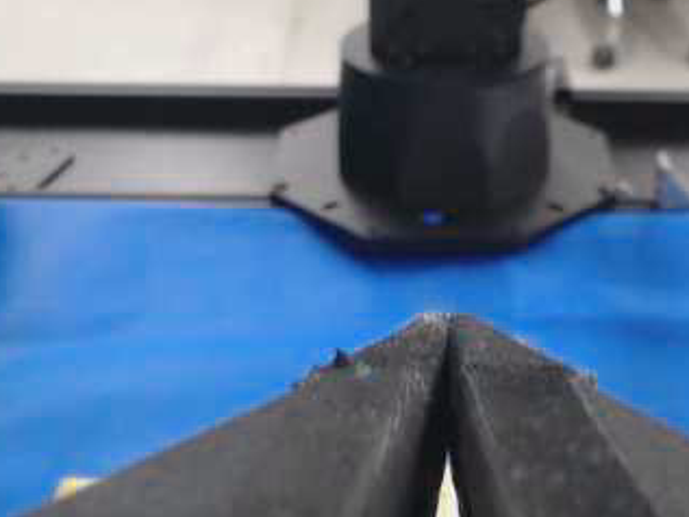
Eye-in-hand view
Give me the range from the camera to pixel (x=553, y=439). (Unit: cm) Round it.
10 centimeters
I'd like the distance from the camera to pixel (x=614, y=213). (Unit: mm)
771 millimeters
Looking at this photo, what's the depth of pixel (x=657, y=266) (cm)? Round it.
72 centimeters
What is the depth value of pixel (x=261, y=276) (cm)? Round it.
73 centimeters
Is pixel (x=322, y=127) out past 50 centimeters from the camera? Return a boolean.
true
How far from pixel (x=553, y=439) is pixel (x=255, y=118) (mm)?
805 millimeters
